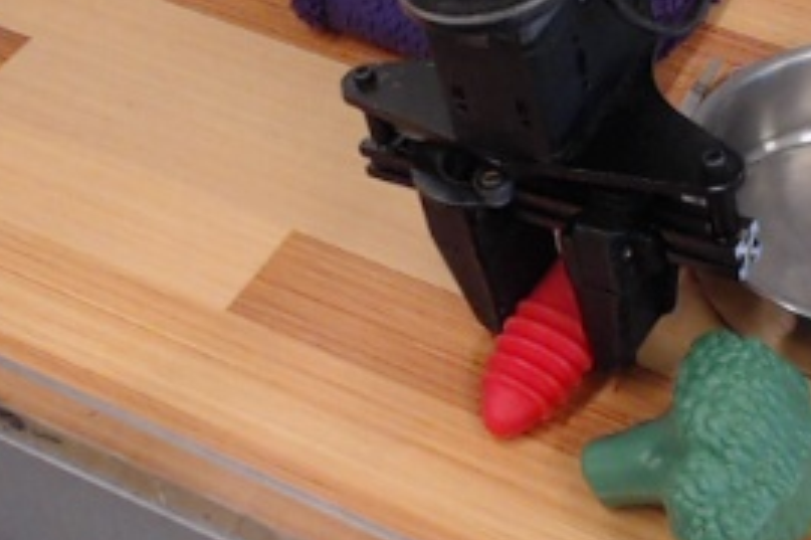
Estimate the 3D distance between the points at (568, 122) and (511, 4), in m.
0.04
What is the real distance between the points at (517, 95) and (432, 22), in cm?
2.7
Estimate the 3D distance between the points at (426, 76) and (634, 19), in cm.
5.3
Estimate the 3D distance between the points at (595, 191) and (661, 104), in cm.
2.6
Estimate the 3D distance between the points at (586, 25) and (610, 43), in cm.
1.2
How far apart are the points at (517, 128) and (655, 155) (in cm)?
3.0
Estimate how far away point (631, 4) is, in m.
0.40
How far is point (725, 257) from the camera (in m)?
0.39
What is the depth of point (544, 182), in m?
0.41
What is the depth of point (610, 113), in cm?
39.9
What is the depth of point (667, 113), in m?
0.40
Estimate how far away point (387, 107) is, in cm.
41.9
